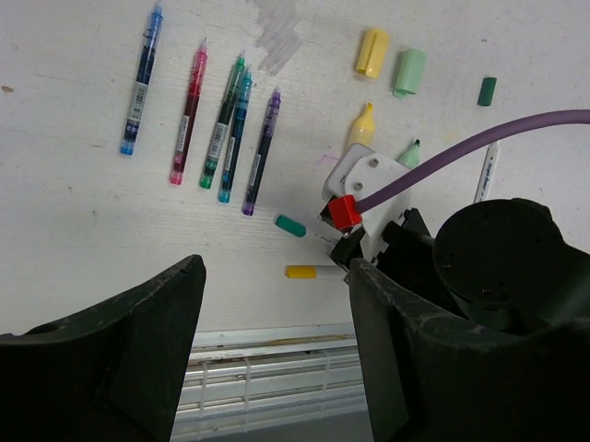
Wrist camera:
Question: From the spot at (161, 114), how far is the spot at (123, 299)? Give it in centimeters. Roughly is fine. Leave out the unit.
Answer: 24

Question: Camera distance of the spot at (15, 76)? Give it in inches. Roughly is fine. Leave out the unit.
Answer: 10

